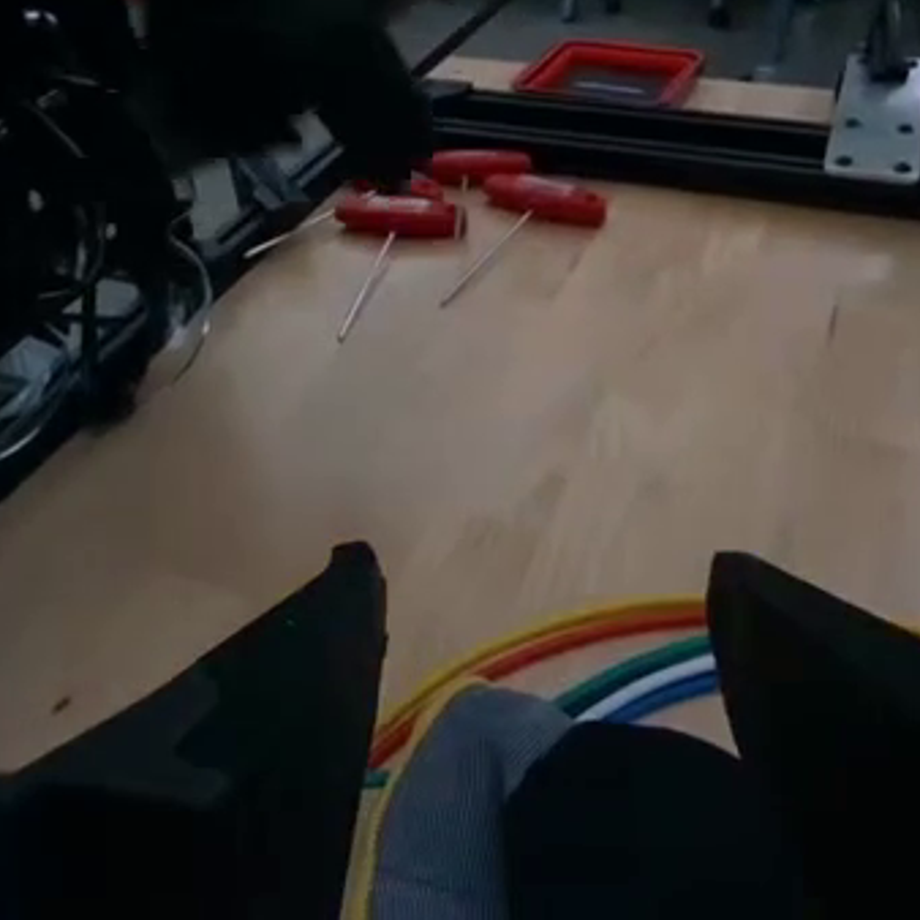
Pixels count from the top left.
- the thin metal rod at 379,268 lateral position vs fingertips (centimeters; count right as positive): -6
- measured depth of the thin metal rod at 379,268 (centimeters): 48
